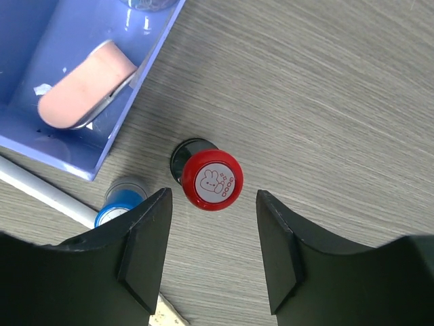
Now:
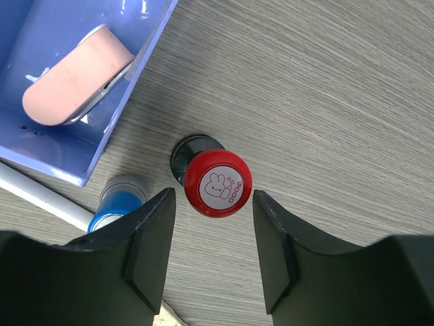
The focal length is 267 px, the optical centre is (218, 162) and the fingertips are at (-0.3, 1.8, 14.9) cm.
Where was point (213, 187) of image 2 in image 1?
[207, 182]
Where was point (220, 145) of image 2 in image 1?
[216, 147]
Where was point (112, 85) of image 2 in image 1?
[116, 93]
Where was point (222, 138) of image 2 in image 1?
[218, 142]
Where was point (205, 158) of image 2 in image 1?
[200, 157]
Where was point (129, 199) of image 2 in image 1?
[132, 196]
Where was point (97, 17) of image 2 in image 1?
[104, 34]
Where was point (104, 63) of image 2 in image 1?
[109, 73]
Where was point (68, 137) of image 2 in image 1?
[77, 141]
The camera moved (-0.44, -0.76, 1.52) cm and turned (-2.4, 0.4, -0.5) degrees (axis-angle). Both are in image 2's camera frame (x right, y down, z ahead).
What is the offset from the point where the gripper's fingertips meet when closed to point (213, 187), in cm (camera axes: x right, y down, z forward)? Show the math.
Same point in image 1: (207, 182)
Lens distortion: small
Corrected for the turn = (207, 182) rotated by (2.4, -0.4, 0.5) degrees = (205, 171)
Parallax in y = 171 - 187 = -16 px
Pixels from centre = 171 - 162 = 9 px
Depth = (focal length * move down - pixels from centre * move ahead) / parallax = (267 * (-0.76) - 9 * 1.52) / (-16) = (-202.92 - 13.68) / (-16) = -216.6 / (-16) = 13.5 cm
Right of the camera = (x - centre x) * depth / focal length = (213 - 218) * 13.5 / 267 = -0.3 cm
Down from the camera = (y - centre y) * depth / focal length = (187 - 162) * 13.5 / 267 = 1.3 cm
Offset = (right, down, depth) - fingertips = (-0.3, 1.3, 13.5) - (-0.3, 1.8, 14.9) = (0.0, -0.5, -1.4) cm
Between the fingers? maybe
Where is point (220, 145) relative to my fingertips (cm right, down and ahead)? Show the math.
Same point in image 1: (216, 147)
Lens distortion: small
Corrected for the turn = (216, 147) rotated by (2.4, -0.4, 0.5) degrees = (214, 136)
Parallax in y = 136 - 145 = -9 px, too small to triangulate
Estimated depth: about 20.0 cm
Right of the camera = (x - centre x) * depth / focal length = (220 - 218) * 20.0 / 267 = 0.1 cm
Down from the camera = (y - centre y) * depth / focal length = (145 - 162) * 20.0 / 267 = -1.3 cm
Offset = (right, down, depth) - fingertips = (0.1, -1.3, 20.0) - (-0.3, 1.8, 14.9) = (0.4, -3.1, 5.1) cm
Between the fingers? no
